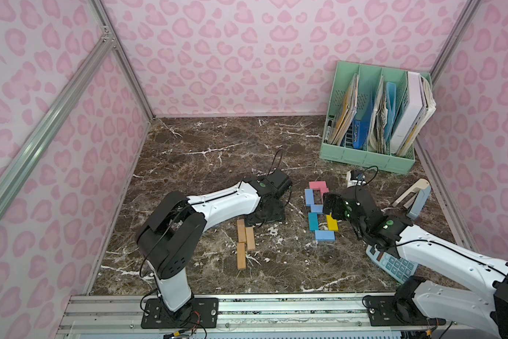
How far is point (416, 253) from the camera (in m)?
0.55
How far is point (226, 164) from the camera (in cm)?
107.5
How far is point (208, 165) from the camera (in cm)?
107.3
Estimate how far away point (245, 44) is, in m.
1.02
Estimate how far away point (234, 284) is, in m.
0.80
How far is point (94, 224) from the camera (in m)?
0.89
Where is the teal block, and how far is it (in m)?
(313, 217), 0.920 m
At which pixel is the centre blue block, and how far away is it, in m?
(320, 235), 0.880 m
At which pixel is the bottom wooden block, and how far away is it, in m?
(241, 252), 0.852 m
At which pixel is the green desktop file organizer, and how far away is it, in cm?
(374, 117), 94.0 cm
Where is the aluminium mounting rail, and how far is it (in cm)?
(94, 314), 75.6 cm
